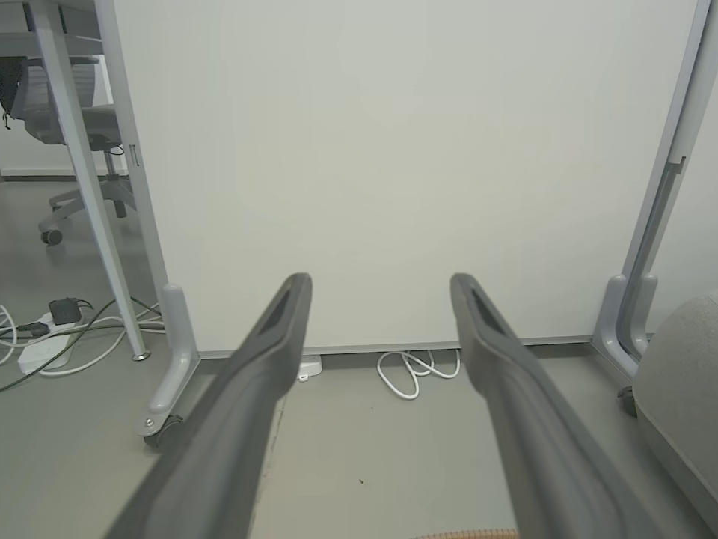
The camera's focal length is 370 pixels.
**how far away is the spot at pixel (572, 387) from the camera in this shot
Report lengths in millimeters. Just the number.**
800

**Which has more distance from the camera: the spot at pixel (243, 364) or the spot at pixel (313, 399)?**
spot at pixel (313, 399)

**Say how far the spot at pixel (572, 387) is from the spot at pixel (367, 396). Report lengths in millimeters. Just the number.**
469

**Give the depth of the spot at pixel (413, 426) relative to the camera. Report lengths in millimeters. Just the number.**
734

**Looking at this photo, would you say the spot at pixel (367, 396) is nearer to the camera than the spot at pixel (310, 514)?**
nope

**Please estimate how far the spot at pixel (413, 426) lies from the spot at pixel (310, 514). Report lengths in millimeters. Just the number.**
249

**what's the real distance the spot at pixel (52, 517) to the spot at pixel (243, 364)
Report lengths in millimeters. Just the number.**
787

